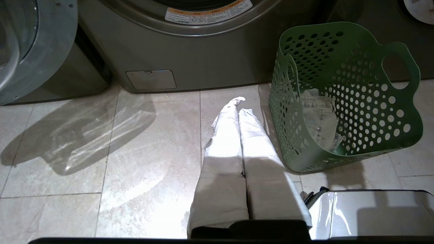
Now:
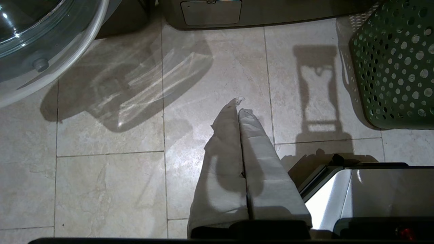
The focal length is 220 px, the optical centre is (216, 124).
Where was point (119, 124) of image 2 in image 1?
[67, 168]
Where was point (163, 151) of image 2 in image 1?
[100, 193]
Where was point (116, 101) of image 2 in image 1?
[68, 148]
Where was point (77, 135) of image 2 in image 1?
[26, 178]
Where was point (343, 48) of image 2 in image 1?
[264, 107]
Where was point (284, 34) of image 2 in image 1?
[216, 96]
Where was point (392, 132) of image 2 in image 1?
[311, 176]
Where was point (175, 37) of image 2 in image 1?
[128, 99]
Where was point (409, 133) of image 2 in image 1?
[326, 178]
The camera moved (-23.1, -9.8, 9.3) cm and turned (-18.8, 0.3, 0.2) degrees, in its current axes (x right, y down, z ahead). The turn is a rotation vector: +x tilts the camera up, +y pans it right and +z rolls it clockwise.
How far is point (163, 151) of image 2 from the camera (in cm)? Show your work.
Match in image 1: (100, 193)
Lens distortion: small
With the camera's turn undone = (100, 193) rotated by (18.8, -0.3, -0.2) degrees = (104, 119)
Parallax in x = 104 - 163 = -59 px
Pixels from centre = 104 - 216 = -112 px
Depth = (focal length · move right - pixels from centre · move ahead) / parallax = (220 · (-23.1) - (-112) · 9.3) / (-59) = (-5082 - (-1041.6)) / (-59) = -4040.4 / (-59) = 68.5 cm
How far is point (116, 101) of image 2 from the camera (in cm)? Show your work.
Match in image 1: (68, 148)
Lens distortion: small
With the camera's turn undone = (68, 148) rotated by (18.8, -0.3, -0.2) degrees = (64, 75)
Parallax in x = 64 - 116 = -52 px
Pixels from centre = 64 - 216 = -152 px
Depth = (focal length · move right - pixels from centre · move ahead) / parallax = (220 · (-23.1) - (-152) · 9.3) / (-52) = (-5082 - (-1413.6)) / (-52) = -3668.4 / (-52) = 70.5 cm
